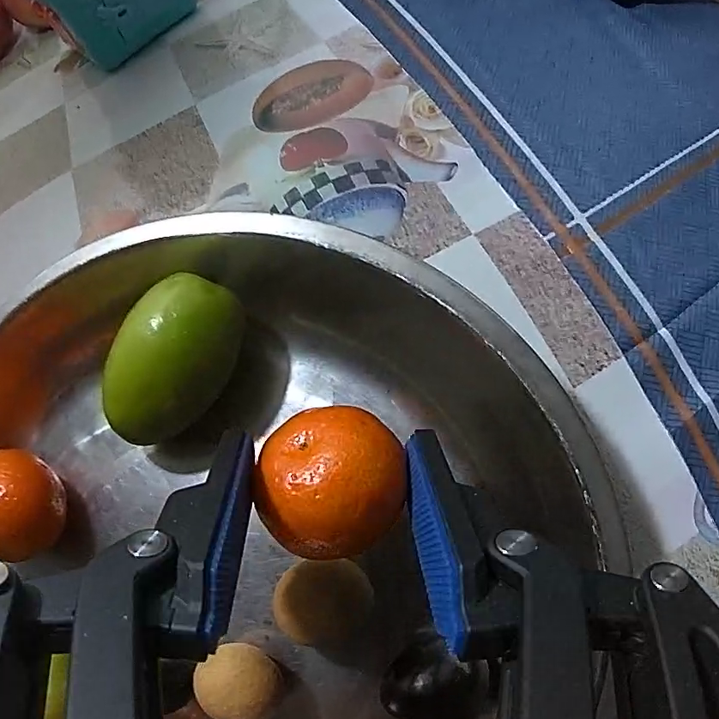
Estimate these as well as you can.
> If I push the green fruit at (x=176, y=349) from its left side, will it move toward the centre or away from the centre of the photo?
Toward the centre.
> Scanning this image left to right, as in English, would you reach the green fruit at (x=176, y=349) after or before the centre?
Before.
